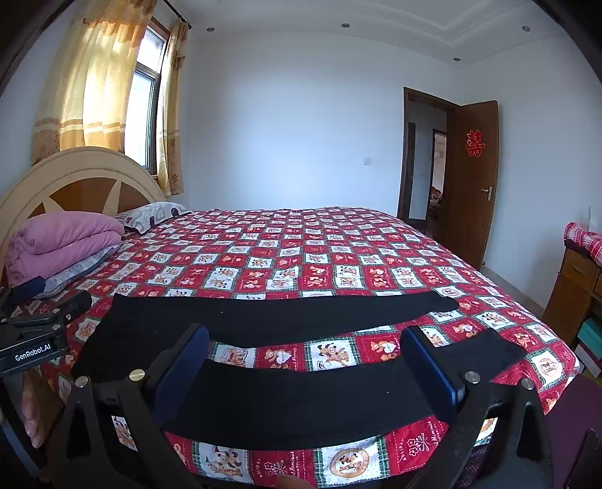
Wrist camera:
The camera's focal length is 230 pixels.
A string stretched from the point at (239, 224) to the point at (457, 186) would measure two hundred sixty-four centimetres.
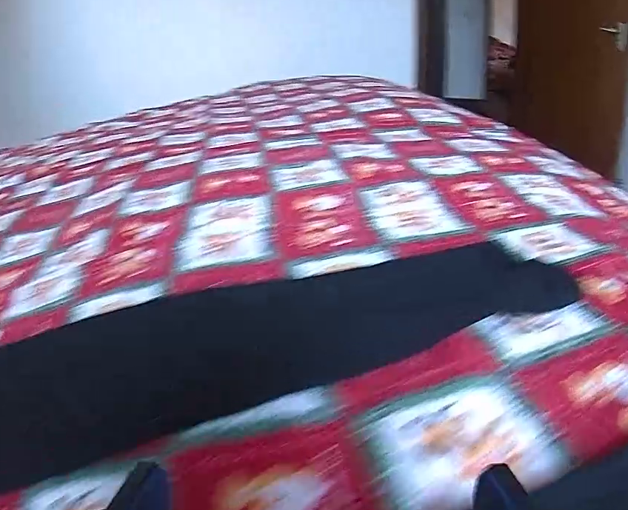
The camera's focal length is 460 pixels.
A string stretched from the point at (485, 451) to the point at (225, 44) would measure two hundred twenty-eight centimetres.
